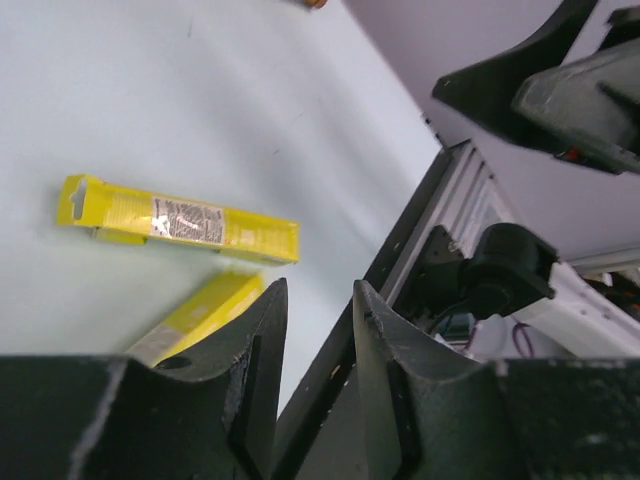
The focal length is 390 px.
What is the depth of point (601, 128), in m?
0.183
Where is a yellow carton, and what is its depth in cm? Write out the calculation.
Location: (123, 215)
Endpoints: (60, 199), (298, 253)
Apparent size = √((298 − 60)² + (253 − 199)²) = 244 px
Physical size ≈ 17.8 cm
Depth = focal length × physical size ÷ apparent size = 390 × 17.8 ÷ 244 = 28.5 cm
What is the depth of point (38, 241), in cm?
25.5
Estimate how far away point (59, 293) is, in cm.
25.6
